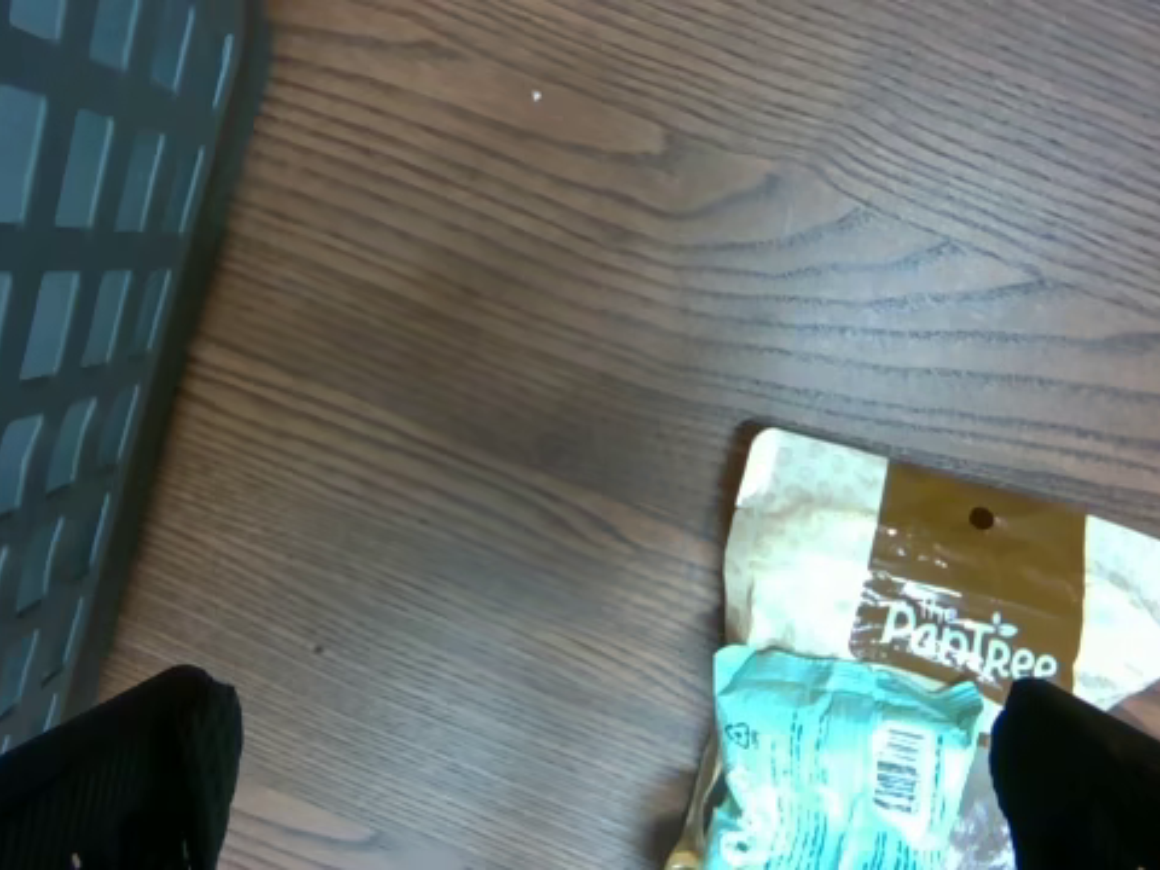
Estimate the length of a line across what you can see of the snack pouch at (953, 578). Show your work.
Actual size ≈ 6.4 cm
Endpoints: (926, 679), (979, 486)
Size in the image = √((979 - 926)² + (679 - 486)²) = 200 px
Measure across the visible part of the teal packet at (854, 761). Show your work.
Actual size ≈ 7.4 cm
Endpoints: (722, 757), (971, 766)
Size in the image = √((971 - 722)² + (766 - 757)²) = 249 px
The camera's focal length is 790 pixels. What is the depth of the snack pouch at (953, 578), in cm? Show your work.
Depth = focal length × actual size / size in the image = 790 × 6.4 / 200 = 25.3 cm
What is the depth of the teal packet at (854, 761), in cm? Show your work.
Depth = focal length × actual size / size in the image = 790 × 7.4 / 249 = 23.5 cm
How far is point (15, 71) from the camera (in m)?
0.141
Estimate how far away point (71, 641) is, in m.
0.251
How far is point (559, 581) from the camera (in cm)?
28.4
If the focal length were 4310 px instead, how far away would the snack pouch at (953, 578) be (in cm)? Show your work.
Depth = focal length × actual size / size in the image = 4310 × 6.4 / 200 = 137.9 cm
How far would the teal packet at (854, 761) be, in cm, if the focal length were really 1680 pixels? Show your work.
Depth = focal length × actual size / size in the image = 1680 × 7.4 / 249 = 49.9 cm
